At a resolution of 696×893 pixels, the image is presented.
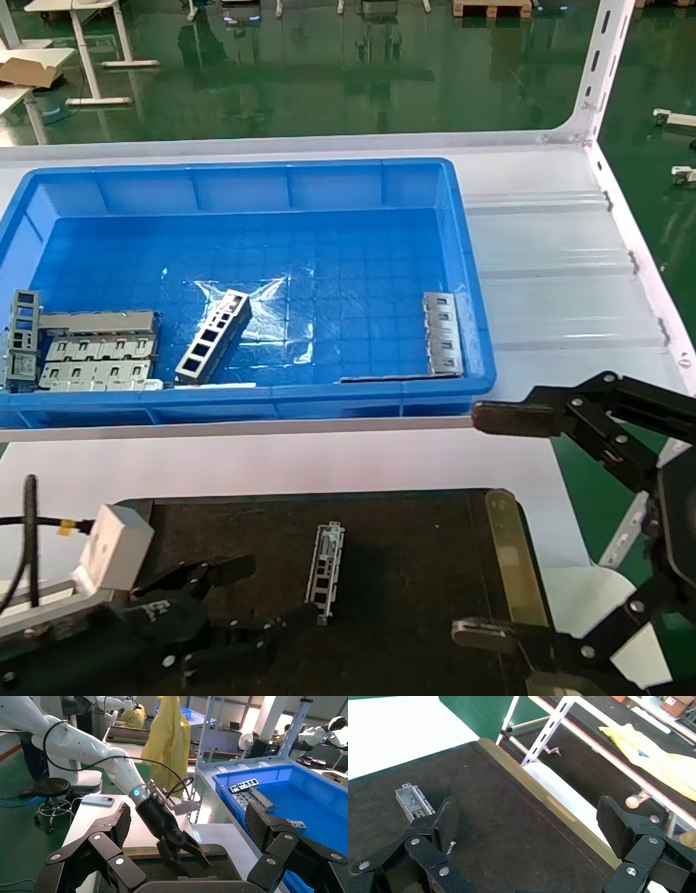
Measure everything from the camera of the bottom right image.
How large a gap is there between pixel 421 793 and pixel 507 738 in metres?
0.977

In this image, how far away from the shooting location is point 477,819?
0.396 metres

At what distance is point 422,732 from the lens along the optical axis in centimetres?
60.1

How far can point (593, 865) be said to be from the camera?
0.432 meters

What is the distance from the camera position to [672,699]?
9.562 feet

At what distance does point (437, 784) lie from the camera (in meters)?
0.407

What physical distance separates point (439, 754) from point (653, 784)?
0.822 metres

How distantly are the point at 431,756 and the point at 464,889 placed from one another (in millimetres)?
413

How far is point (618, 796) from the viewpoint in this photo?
1.420m

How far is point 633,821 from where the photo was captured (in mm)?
127

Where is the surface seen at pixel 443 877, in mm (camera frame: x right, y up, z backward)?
(-30, -32, -83)

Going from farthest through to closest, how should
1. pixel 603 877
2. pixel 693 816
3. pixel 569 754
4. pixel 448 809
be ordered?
pixel 569 754
pixel 693 816
pixel 603 877
pixel 448 809

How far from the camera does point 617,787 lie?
1.470 m

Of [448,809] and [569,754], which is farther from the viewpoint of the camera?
[569,754]

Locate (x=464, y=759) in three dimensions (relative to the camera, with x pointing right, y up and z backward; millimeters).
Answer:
(-125, 76, -475)

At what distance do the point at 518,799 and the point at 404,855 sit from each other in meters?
0.366

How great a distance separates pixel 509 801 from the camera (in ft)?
1.485

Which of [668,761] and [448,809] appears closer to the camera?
[448,809]

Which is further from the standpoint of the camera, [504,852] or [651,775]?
[651,775]

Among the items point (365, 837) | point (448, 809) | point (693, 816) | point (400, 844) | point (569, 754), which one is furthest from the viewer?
point (569, 754)

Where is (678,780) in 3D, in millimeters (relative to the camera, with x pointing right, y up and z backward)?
(592, 54, -846)

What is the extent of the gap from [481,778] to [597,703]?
1030 millimetres

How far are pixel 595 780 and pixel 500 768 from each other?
3.461 ft
